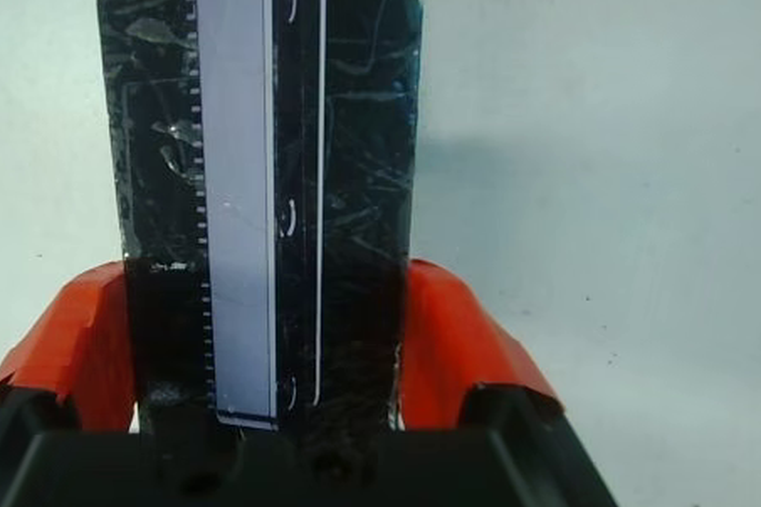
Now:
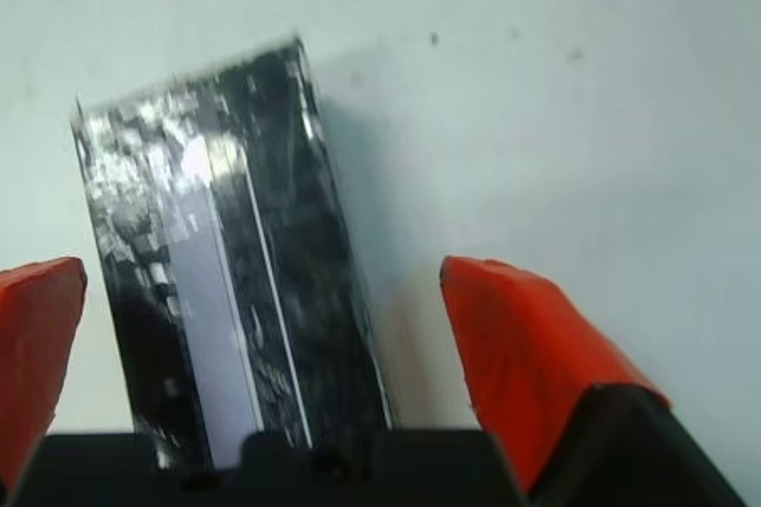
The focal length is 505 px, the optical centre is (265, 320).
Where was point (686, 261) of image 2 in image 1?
[598, 19]
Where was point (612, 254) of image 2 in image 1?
[552, 13]
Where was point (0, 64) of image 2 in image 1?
out of view
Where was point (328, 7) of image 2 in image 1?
out of view
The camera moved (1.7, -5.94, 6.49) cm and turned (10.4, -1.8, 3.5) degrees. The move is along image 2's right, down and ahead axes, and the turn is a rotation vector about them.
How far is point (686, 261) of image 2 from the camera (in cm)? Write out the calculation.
Same point in image 1: (598, 19)
Lens distortion: small
Corrected for the turn = (598, 19) rotated by (-10.4, 1.8, -3.5) degrees = (575, 110)
Disparity in y = 110 − 261 = -151 px
Pixels from centre = 110 − 320 = -210 px
Depth = (focal length × move down − pixels from centre × move ahead) / disparity = (505 × (-5.94) − (-210) × 6.49) / (-151) = (-2999.7 − (-1362.9)) / (-151) = -1636.8 / (-151) = 10.8 cm
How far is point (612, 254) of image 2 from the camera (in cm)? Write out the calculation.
Same point in image 1: (552, 13)
Lens distortion: small
Corrected for the turn = (552, 13) rotated by (-10.4, 1.8, -3.5) degrees = (531, 108)
Disparity in y = 108 − 254 = -146 px
Pixels from centre = 108 − 320 = -212 px
Depth = (focal length × move down − pixels from centre × move ahead) / disparity = (505 × (-5.94) − (-212) × 6.49) / (-146) = (-2999.7 − (-1375.88)) / (-146) = -1623.82 / (-146) = 11.1 cm
